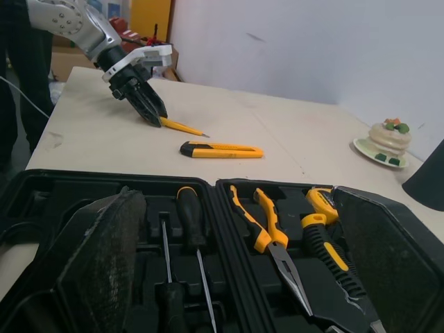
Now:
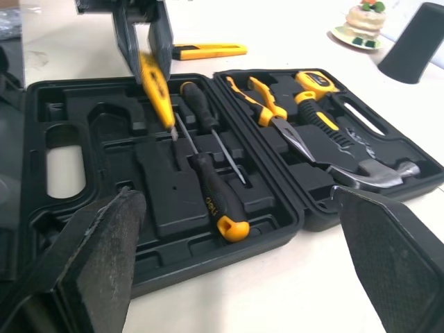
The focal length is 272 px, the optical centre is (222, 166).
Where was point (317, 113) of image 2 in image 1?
[324, 243]
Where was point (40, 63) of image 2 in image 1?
[53, 145]
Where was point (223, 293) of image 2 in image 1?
out of view
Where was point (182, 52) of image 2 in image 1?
[194, 150]
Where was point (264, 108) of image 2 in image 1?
[263, 230]
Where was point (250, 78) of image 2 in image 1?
[257, 189]
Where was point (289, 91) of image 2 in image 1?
[296, 211]
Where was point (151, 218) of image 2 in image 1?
out of view
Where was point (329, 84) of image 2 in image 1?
hidden
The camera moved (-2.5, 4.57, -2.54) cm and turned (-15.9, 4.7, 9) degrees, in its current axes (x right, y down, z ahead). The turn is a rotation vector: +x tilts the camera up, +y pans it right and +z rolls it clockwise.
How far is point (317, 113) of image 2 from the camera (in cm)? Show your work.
Match in image 1: (324, 243)
Lens distortion: small
Without the rotation = (324, 243) rotated by (15.9, -4.7, -9) degrees = (301, 151)
Shift in y = 151 − 113 = 38 px
Pixels from centre = 151 − 166 = -15 px
Depth = (focal length × move down − pixels from centre × move ahead) / shift = (272 × 4.57 − (-15) × (-2.54)) / 38 = (1243.04 − 38.1) / 38 = 1204.94 / 38 = 31.7 cm
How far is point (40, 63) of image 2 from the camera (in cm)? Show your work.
Match in image 1: (53, 145)
Lens distortion: small
Without the rotation = (53, 145) rotated by (15.9, -4.7, -9) degrees = (3, 95)
Shift in x = 3 − 40 = -37 px
Pixels from centre = 3 − 222 = -219 px
Depth = (focal length × move right − pixels from centre × move ahead) / shift = (272 × (-2.5) − (-219) × (-2.54)) / (-37) = (-680 − 556.26) / (-37) = -1236.26 / (-37) = 33.4 cm
